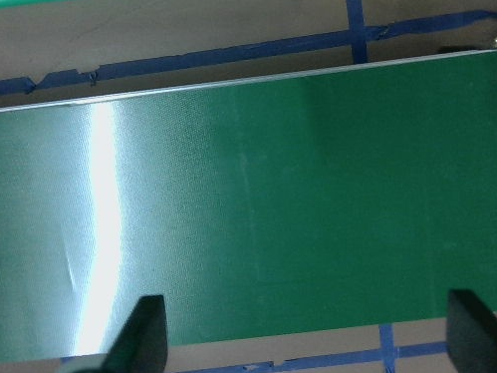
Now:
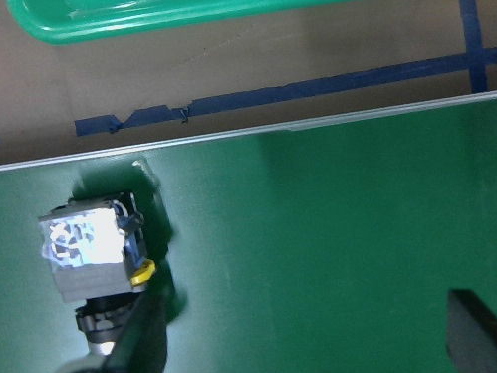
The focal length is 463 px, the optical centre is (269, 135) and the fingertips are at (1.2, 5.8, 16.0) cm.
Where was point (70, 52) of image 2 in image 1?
out of view
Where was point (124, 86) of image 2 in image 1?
[38, 51]
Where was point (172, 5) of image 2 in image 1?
out of view
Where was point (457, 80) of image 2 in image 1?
[340, 54]
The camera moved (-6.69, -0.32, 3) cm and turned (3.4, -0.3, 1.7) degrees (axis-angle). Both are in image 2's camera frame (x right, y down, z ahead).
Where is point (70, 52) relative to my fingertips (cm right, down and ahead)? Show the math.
Same point in image 1: out of view, so can't triangulate
Estimated depth ~ 28.2 cm
Right of the camera = (x - centre x) * depth / focal length = (70 - 269) * 28.2 / 463 = -12.1 cm
Down from the camera = (y - centre y) * depth / focal length = (52 - 135) * 28.2 / 463 = -5.1 cm
Offset = (right, down, depth) - fingertips = (-12.1, -5.1, 28.2) - (1.2, 5.8, 16.0) = (-13.3, -10.9, 12.2) cm
Would closing now pinch that exact spot? no
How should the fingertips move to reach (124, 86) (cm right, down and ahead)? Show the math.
Same point in image 1: (38, 51)
Lens distortion: small
With the camera's turn undone = (38, 51) rotated by (-3.4, 0.3, -1.7) degrees = (41, 86)
Parallax in x = 41 - 124 = -83 px
Pixels from centre = 41 - 269 = -228 px
Depth = (focal length * move right - pixels from centre * move ahead) / parallax = (463 * (-6.69) - (-228) * 3) / (-83) = (-3097.47 - (-684)) / (-83) = -2413.47 / (-83) = 29.1 cm
Right of the camera = (x - centre x) * depth / focal length = (124 - 269) * 29.1 / 463 = -9.1 cm
Down from the camera = (y - centre y) * depth / focal length = (86 - 135) * 29.1 / 463 = -3.1 cm
Offset = (right, down, depth) - fingertips = (-9.1, -3.1, 29.1) - (1.2, 5.8, 16.0) = (-10.3, -8.9, 13.1) cm
Would closing now pinch that exact spot? no
